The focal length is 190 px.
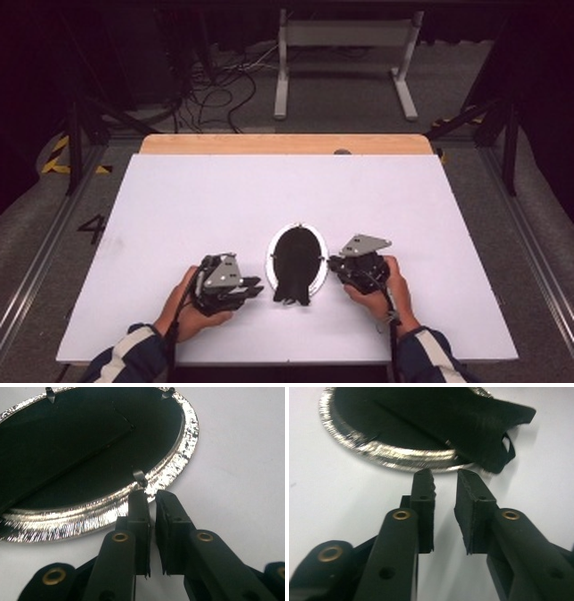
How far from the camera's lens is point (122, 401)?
15.1cm

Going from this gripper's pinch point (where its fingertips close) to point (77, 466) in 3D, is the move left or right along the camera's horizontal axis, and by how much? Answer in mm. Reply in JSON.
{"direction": "left", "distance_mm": 44}

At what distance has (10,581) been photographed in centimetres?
9.1

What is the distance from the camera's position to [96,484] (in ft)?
0.33

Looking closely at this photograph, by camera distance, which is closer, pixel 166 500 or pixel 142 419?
pixel 166 500

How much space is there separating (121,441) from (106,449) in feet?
0.04

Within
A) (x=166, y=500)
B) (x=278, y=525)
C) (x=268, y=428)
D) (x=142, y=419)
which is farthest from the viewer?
(x=268, y=428)

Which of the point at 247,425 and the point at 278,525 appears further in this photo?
the point at 247,425

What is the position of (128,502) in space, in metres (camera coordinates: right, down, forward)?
(-0.007, 0.004, 0.094)

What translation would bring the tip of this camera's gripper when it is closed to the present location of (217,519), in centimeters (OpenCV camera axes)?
(4.2, 0.9, 0.6)

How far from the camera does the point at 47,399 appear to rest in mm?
149

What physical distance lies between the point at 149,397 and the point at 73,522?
0.389 ft

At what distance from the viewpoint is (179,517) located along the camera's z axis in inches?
2.96

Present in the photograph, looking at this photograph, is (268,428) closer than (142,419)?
No

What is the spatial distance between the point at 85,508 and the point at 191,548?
64mm

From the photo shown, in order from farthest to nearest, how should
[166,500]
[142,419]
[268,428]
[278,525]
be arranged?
[268,428]
[142,419]
[278,525]
[166,500]

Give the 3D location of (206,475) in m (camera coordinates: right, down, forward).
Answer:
(0.043, -0.013, 0.135)

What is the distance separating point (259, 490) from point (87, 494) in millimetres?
111

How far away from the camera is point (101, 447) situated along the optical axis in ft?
0.41

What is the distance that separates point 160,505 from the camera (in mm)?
87

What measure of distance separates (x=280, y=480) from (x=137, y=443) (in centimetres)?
10.2

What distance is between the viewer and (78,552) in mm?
101

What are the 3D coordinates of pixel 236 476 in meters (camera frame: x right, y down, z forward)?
(0.065, -0.012, 0.136)

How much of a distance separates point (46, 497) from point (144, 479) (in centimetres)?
5.7

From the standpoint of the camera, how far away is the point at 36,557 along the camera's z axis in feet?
0.32

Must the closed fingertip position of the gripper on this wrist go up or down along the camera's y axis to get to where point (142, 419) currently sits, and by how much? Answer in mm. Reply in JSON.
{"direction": "up", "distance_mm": 62}

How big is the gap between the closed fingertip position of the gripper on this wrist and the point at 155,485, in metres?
0.01
